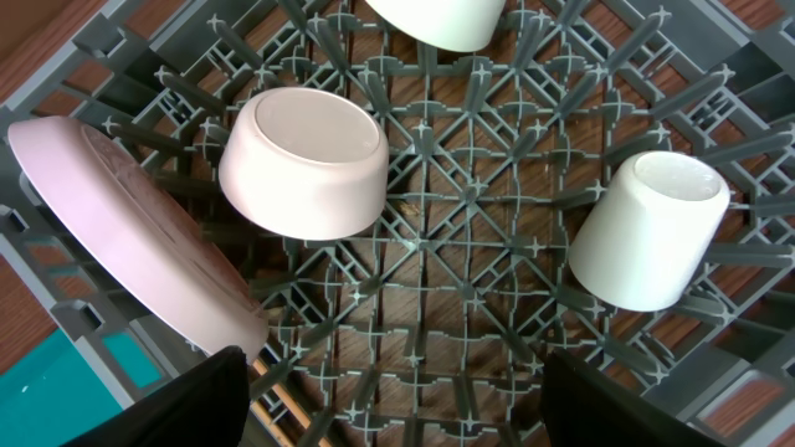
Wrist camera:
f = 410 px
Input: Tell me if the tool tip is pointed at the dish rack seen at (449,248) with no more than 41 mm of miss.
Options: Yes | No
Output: No
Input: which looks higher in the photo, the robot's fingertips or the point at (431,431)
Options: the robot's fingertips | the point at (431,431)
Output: the robot's fingertips
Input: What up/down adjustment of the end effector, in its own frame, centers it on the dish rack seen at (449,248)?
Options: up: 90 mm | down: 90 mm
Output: down: 90 mm
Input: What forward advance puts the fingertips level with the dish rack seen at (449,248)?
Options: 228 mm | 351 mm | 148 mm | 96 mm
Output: 228 mm
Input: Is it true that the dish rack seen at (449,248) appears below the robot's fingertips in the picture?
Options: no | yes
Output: no
